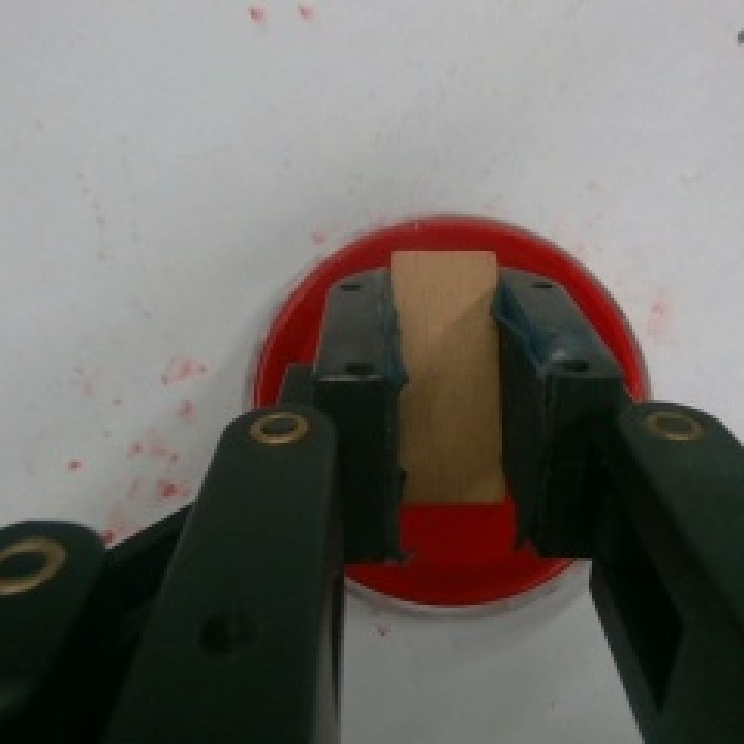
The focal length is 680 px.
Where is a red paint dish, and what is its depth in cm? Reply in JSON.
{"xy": [463, 568], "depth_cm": 12.5}
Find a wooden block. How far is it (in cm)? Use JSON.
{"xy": [444, 283], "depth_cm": 10.6}
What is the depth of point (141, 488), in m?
0.140
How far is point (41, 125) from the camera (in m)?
0.157
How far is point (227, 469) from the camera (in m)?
0.071
